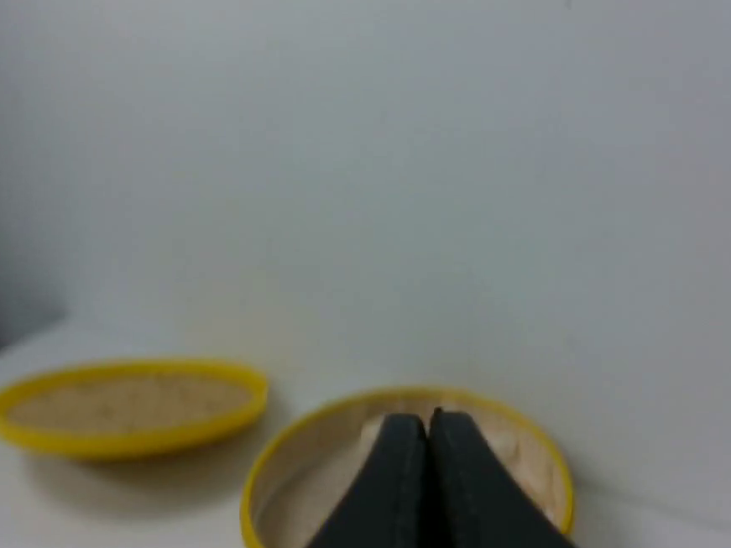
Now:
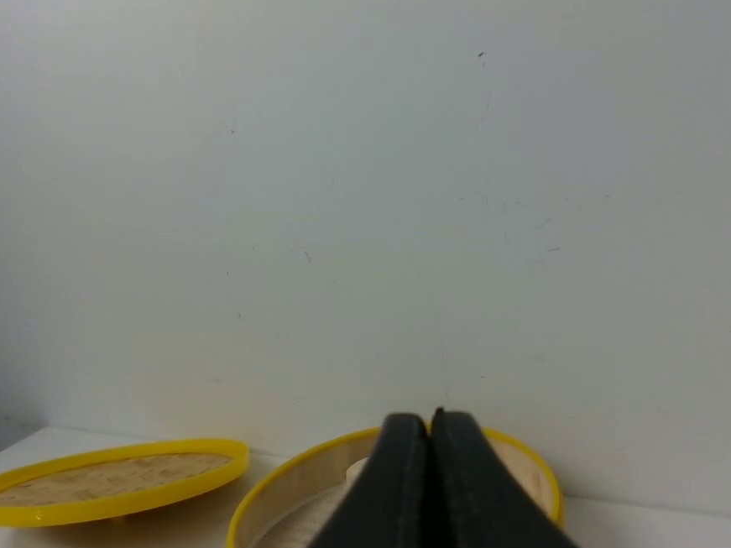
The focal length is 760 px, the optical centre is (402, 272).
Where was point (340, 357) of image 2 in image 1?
[370, 313]
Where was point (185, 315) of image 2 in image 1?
[216, 245]
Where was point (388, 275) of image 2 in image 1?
[433, 245]
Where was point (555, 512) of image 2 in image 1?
[571, 520]
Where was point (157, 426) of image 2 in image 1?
[178, 343]
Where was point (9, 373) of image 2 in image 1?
[34, 265]
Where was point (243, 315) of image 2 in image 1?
[277, 256]
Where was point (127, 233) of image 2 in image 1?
[166, 153]
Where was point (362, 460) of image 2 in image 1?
[380, 419]
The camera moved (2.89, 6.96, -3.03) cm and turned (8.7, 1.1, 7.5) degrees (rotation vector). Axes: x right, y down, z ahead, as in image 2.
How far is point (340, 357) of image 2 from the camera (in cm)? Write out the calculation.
Same point in image 1: (370, 313)
Lens distortion: small
With the camera's turn undone = (370, 313) rotated by (-8.7, -1.1, -7.5) degrees = (368, 435)
Parallax in y = 435 - 357 = 78 px
Pixels from centre = 435 - 272 = 163 px
Depth = (focal length * move down - pixels from centre * move ahead) / parallax = (760 * 6.96 - 163 * (-3.03)) / 78 = (5289.6 - (-493.89)) / 78 = 5783.49 / 78 = 74.1 cm
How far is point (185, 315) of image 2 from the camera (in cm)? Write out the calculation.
Same point in image 1: (216, 245)
Lens distortion: small
With the camera's turn undone = (216, 245) rotated by (-8.7, -1.1, -7.5) degrees = (204, 387)
Parallax in y = 387 - 315 = 72 px
Pixels from centre = 387 - 272 = 115 px
Depth = (focal length * move down - pixels from centre * move ahead) / parallax = (760 * 6.96 - 115 * (-3.03)) / 72 = (5289.6 - (-348.45)) / 72 = 5638.05 / 72 = 78.3 cm
